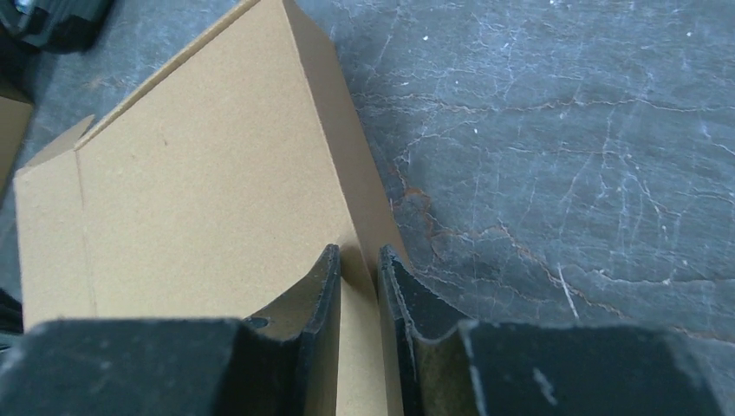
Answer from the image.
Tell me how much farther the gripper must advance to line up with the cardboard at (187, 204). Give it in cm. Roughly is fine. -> 4 cm.
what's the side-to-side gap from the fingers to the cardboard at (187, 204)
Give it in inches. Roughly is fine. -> 3 in to the left.
